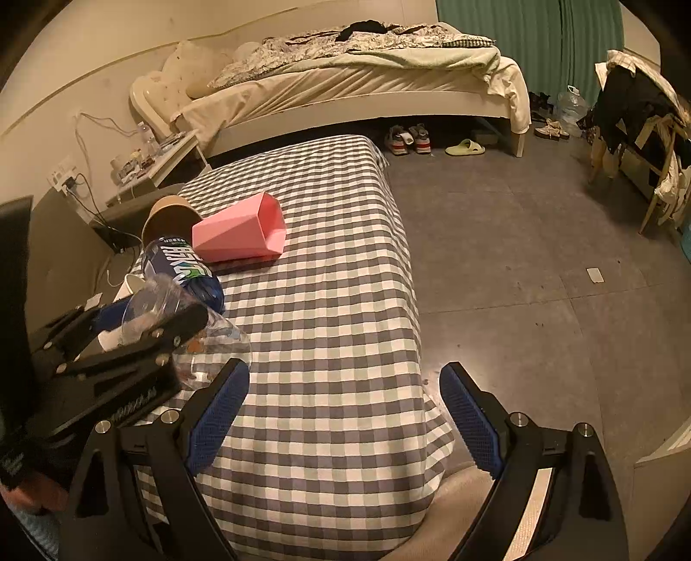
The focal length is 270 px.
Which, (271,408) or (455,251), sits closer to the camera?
(271,408)

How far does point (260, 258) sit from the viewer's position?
0.918ft

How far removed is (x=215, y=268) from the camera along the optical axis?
28.7 centimetres

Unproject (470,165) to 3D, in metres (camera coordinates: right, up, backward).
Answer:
(0.656, 0.654, -1.173)

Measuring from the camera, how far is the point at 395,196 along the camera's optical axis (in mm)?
1107

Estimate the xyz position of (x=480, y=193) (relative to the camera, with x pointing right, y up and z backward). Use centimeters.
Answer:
(61.3, 43.8, -103.5)

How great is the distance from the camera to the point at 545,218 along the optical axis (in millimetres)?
890

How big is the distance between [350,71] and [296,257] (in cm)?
119.3

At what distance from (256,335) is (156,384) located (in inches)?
5.45

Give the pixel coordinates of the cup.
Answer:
(203, 341)

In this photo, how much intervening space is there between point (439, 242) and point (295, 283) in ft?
2.594

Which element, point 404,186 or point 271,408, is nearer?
point 271,408

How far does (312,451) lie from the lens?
0.161 meters

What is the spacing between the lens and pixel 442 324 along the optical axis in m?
0.741

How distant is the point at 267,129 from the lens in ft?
3.823

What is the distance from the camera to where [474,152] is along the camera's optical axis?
3.984 ft

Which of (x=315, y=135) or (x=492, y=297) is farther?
(x=315, y=135)

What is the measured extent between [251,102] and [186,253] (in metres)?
1.274
